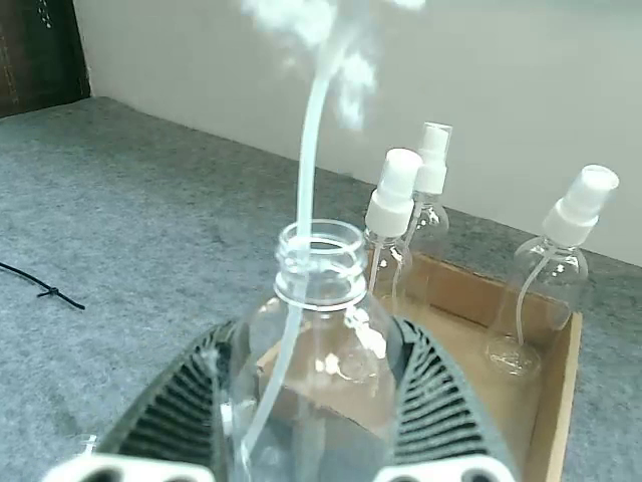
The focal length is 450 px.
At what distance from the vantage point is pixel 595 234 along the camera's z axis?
42.8 centimetres

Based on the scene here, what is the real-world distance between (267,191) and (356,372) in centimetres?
40.7

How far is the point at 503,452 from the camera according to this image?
0.257 feet

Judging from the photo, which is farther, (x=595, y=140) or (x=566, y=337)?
(x=595, y=140)

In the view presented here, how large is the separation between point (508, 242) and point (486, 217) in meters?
0.04

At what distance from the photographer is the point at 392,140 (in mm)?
490

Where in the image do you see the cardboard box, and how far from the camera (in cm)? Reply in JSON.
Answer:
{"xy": [557, 393], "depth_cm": 24.9}

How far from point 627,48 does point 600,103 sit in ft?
0.15

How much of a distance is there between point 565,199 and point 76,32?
2.250 feet

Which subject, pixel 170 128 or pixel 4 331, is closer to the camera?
pixel 4 331

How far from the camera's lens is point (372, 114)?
487 mm

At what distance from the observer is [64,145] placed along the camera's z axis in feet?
1.81

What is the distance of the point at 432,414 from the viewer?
3.47 inches

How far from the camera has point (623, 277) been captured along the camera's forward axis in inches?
15.94

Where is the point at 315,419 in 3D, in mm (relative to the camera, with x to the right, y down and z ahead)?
(-4, 39, 101)

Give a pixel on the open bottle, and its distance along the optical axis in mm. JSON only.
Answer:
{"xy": [321, 302], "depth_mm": 98}

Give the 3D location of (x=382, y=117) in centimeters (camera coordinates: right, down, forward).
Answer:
(5.4, -13.2, 48.4)

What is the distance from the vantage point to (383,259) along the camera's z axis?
25.6 cm

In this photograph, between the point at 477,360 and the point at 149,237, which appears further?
the point at 149,237
